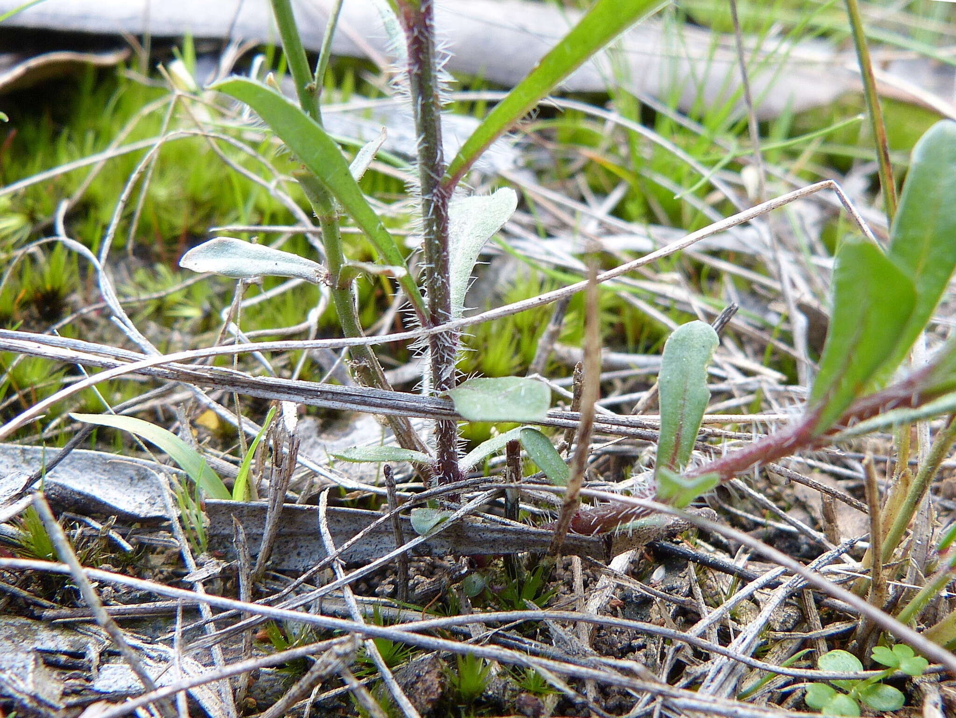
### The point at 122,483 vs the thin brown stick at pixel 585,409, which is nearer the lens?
thin brown stick at pixel 585,409

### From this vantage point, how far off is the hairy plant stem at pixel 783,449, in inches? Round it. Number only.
5

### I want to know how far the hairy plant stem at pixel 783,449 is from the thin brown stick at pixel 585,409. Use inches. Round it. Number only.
1

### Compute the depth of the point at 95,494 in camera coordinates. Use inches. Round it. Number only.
6

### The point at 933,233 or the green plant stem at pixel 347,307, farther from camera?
green plant stem at pixel 347,307

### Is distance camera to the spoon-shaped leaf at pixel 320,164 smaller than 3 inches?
No

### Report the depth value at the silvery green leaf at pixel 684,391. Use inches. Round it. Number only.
5

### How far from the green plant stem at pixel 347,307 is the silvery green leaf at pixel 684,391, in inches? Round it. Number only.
2

